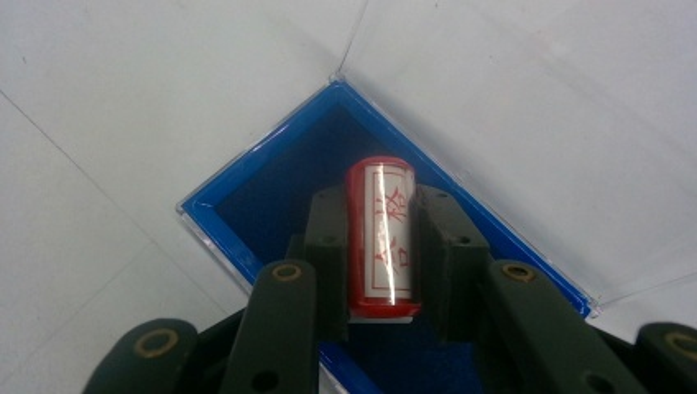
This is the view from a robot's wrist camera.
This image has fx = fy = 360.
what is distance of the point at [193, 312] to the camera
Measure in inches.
I'd estimate 5.4 inches.
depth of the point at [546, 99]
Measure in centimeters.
Somewhere near 17.3 centimeters.
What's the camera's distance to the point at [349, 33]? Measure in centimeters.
Looks like 17.8 centimeters.
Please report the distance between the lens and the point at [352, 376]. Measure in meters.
0.118 meters.
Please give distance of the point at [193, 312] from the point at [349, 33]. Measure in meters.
Close to 0.146 meters.
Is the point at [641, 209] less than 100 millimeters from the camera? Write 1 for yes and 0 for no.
0
